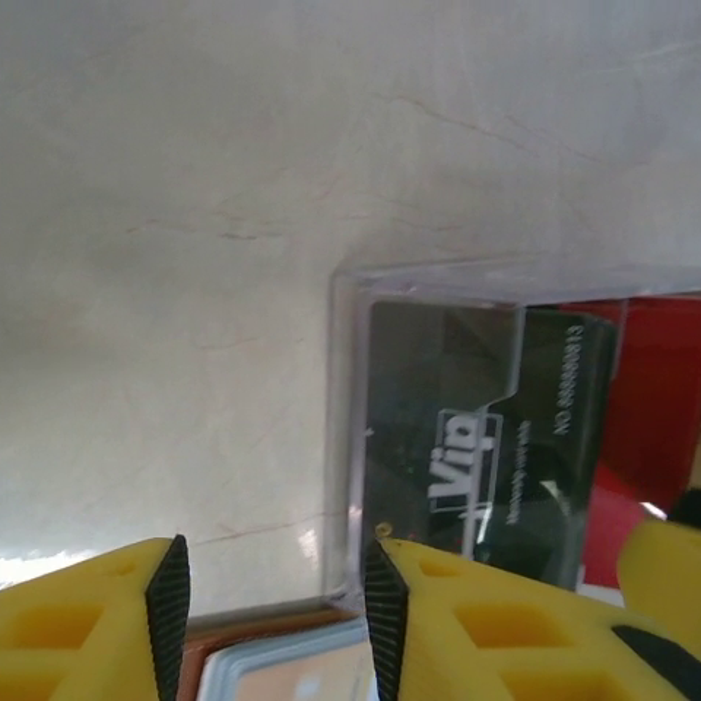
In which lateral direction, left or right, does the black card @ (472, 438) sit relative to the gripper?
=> right
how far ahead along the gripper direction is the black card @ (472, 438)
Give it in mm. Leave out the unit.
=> 56
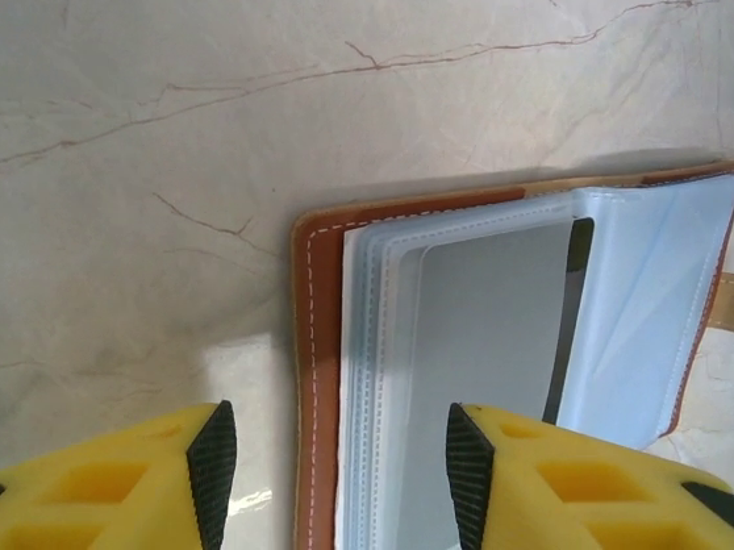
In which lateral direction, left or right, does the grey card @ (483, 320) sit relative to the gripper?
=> right
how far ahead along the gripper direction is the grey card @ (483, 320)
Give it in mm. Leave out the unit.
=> 27
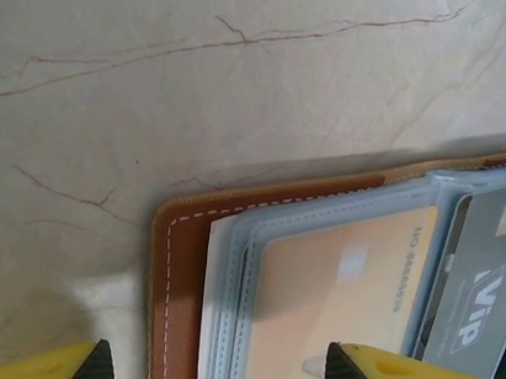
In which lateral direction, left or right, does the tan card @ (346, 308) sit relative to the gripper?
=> right
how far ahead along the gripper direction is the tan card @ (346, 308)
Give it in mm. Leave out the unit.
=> 23
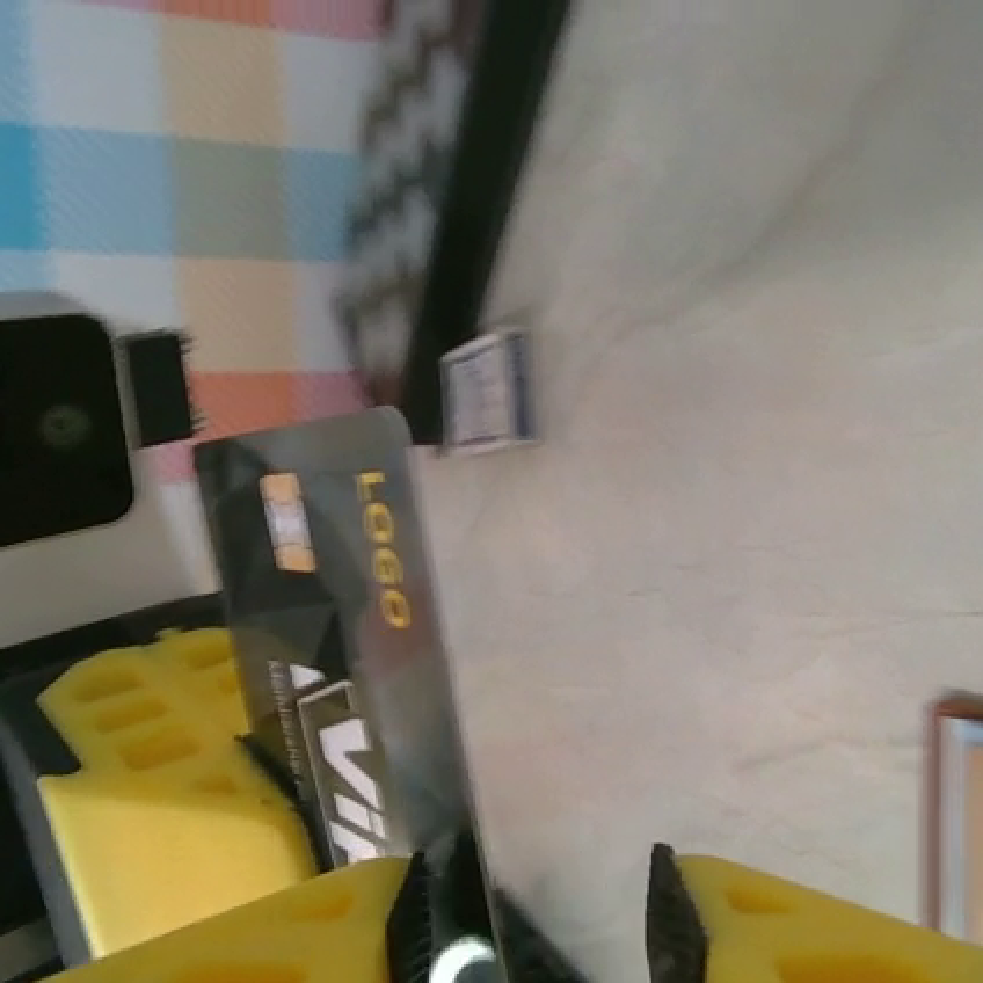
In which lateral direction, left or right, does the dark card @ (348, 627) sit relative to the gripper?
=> left
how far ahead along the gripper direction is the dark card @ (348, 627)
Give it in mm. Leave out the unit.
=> 17
